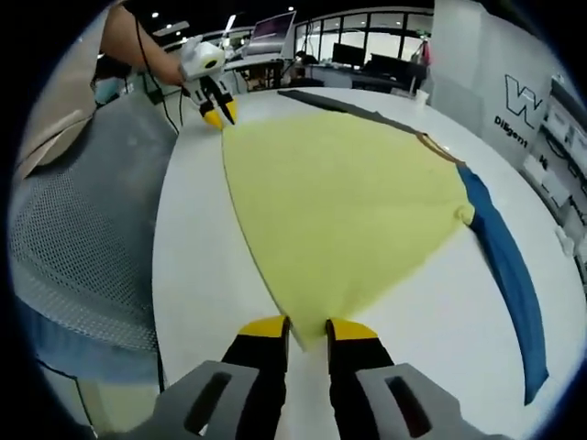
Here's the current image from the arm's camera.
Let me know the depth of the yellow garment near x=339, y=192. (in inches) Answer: That's 8.0in.
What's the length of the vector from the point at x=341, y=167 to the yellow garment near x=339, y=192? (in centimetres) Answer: I'd say 5.3cm.
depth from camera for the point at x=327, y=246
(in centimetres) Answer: Estimated at 16.0cm.
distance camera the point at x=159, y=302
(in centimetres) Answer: Roughly 11.8cm from the viewpoint.
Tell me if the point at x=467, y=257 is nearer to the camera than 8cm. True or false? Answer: false
